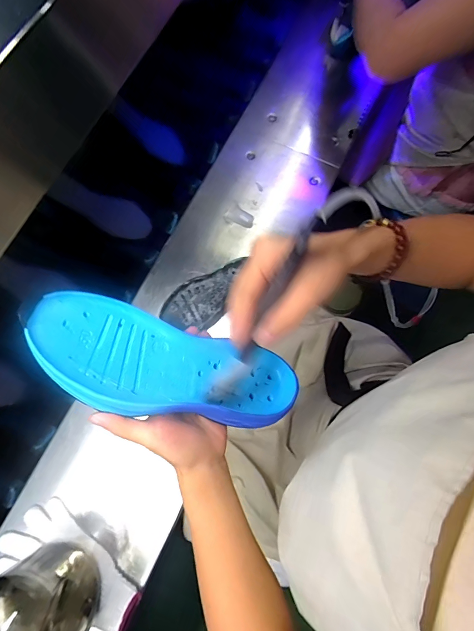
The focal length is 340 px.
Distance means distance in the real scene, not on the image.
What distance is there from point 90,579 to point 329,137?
0.915 metres

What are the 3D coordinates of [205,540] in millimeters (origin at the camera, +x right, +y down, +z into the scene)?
(-27, 191, 291)

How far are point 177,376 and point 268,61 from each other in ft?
3.110

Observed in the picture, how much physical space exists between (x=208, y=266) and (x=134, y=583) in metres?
0.508

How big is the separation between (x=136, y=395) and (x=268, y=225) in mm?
478

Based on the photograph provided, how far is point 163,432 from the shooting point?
0.288 m

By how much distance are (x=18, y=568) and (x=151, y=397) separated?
1.246 feet

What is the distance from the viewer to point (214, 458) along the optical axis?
0.313m

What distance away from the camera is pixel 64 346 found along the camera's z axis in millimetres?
279

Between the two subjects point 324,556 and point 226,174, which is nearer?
point 324,556

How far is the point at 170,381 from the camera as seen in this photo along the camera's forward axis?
312 mm

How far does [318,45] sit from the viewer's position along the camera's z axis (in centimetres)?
86.7

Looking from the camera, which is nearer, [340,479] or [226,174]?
[340,479]

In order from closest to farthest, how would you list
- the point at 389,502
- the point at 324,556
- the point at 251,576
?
the point at 389,502
the point at 324,556
the point at 251,576

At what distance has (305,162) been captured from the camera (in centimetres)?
73.9

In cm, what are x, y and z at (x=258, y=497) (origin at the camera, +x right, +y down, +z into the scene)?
(3.3, 27.1, 51.2)

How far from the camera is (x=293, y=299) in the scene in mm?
256

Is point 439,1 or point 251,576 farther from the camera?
point 439,1

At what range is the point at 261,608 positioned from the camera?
0.926 feet

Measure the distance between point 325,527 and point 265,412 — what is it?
10.8 centimetres

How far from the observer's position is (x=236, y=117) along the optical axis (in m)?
0.798

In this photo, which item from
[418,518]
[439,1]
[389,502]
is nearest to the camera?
[418,518]

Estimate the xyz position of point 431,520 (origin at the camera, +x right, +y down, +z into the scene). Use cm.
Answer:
(10.0, 10.5, 17.6)
